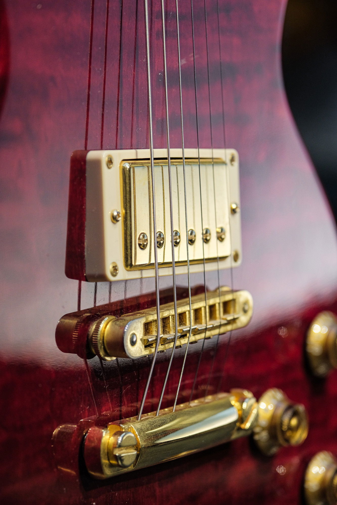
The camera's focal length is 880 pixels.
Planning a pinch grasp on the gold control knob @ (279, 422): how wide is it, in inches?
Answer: approximately 1.0 in
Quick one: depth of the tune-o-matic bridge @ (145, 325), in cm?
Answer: approximately 29.2 cm
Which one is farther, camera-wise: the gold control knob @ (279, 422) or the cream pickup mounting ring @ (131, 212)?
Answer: the gold control knob
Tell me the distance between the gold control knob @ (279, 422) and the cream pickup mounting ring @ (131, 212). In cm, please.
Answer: approximately 12.5 cm
